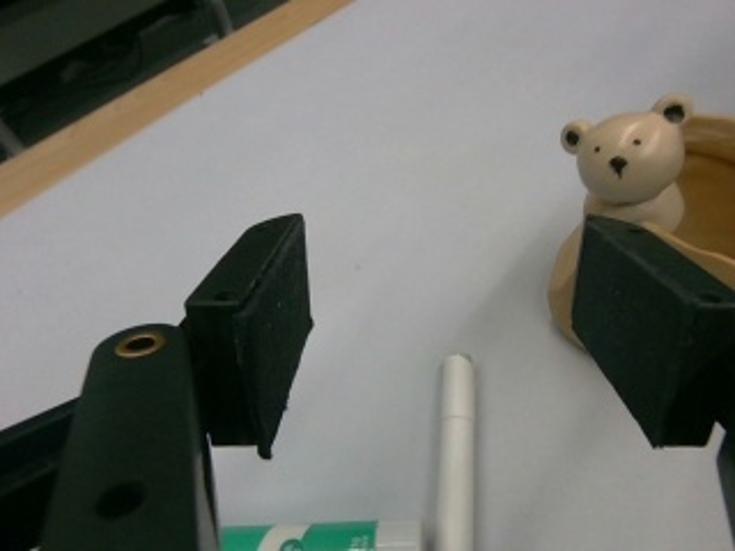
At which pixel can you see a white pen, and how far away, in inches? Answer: (453, 448), 7.1 in
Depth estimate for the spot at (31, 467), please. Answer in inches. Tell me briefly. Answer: Estimated at 2.9 in.
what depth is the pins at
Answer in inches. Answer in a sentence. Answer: I can't spot any pins.
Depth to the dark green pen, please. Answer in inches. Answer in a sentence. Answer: There isn't a dark green pen in this view.
